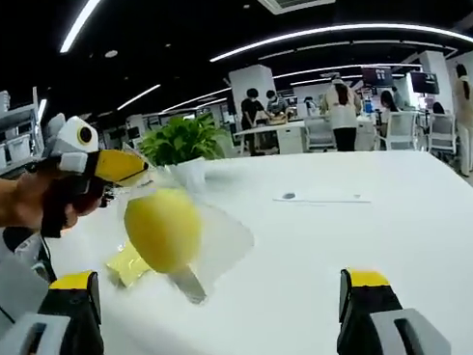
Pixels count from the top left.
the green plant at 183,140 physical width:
18.4 centimeters.
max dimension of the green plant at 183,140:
39.0 centimeters.
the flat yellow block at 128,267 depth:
34.7 centimeters.
